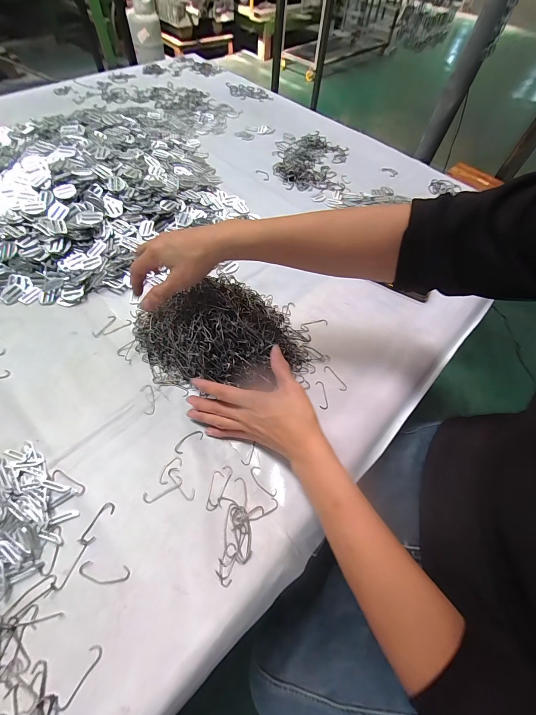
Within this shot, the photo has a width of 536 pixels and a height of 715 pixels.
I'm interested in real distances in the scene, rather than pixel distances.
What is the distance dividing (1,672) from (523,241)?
0.54 meters

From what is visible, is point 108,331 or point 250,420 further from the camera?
point 108,331

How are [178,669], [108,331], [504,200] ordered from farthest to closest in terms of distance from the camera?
1. [108,331]
2. [178,669]
3. [504,200]

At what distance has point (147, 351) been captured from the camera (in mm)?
408

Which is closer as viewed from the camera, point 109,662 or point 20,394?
point 109,662

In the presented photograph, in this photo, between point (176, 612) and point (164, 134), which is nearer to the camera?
point (176, 612)

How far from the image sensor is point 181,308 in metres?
0.37

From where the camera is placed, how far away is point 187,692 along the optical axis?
26.2 cm

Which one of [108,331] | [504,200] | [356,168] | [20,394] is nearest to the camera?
[504,200]

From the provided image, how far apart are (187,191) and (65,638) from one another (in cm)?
66.0

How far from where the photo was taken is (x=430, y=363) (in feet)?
1.46

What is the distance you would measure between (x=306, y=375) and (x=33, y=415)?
35.0 centimetres

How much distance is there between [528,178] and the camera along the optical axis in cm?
22.0

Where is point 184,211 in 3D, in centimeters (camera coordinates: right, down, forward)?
(-15.6, -27.5, 55.4)

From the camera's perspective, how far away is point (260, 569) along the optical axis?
0.982 feet

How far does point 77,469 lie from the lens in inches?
13.17

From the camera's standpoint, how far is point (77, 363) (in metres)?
0.40

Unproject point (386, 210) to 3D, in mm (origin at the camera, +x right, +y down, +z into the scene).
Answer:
(117, -145, 290)

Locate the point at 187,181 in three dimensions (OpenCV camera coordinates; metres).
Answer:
(-0.163, -0.358, 0.600)

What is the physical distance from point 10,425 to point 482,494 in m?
0.53

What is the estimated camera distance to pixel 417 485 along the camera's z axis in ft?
1.19

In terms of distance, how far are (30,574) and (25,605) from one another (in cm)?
2.4

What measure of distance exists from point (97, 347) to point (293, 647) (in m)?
0.52
